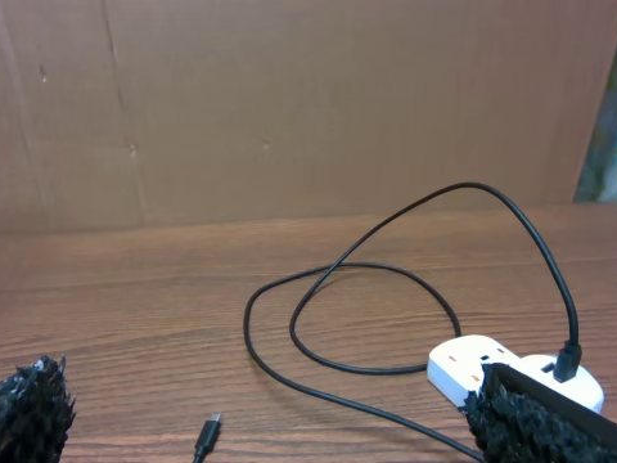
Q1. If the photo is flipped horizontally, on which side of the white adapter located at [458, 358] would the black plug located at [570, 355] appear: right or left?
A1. left

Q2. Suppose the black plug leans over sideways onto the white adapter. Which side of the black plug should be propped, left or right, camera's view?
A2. left

